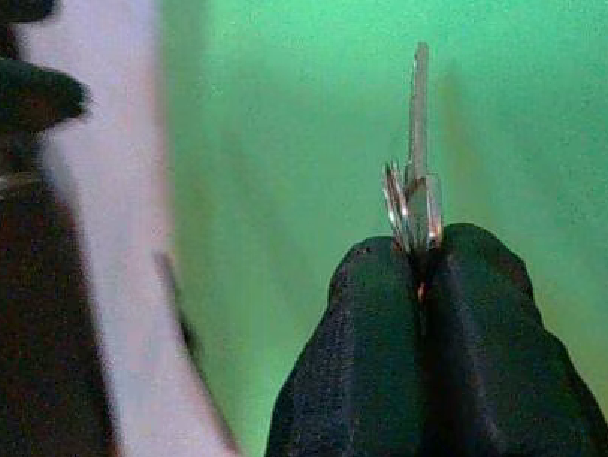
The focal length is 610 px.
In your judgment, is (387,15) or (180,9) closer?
(387,15)

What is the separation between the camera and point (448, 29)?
0.393 feet

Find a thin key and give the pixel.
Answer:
(417, 127)

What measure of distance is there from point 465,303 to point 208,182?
21.5 cm

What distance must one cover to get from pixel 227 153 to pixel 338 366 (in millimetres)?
191

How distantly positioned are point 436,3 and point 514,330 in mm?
80

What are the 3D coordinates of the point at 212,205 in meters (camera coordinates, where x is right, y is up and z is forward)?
(-0.040, 0.011, 0.277)

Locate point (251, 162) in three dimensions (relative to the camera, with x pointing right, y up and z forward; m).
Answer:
(-0.019, 0.025, 0.227)

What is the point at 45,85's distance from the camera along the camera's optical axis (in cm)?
17.7

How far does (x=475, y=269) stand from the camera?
79mm

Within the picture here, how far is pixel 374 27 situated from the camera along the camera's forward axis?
0.464 ft

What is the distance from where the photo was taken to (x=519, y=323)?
6.8 centimetres

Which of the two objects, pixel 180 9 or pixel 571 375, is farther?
pixel 180 9

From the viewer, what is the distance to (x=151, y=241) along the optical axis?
39.3 cm

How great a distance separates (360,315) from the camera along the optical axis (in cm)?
7.0

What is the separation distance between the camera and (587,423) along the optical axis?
6.0cm

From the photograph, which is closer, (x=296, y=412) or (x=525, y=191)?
(x=296, y=412)

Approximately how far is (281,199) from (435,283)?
0.13 meters
